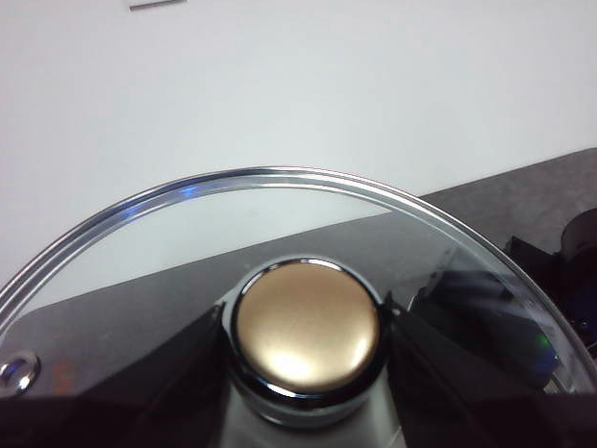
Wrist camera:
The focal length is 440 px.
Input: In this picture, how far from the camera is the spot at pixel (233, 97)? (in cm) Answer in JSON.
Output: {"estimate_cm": 79.2}
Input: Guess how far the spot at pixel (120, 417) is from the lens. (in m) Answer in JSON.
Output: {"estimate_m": 0.066}
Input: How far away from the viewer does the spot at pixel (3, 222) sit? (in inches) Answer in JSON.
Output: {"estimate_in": 29.9}
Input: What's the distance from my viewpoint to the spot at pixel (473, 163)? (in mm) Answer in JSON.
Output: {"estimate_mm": 1010}
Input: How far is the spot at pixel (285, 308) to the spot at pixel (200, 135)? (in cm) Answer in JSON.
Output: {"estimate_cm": 73.8}
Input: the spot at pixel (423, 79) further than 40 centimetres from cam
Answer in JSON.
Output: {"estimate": true}
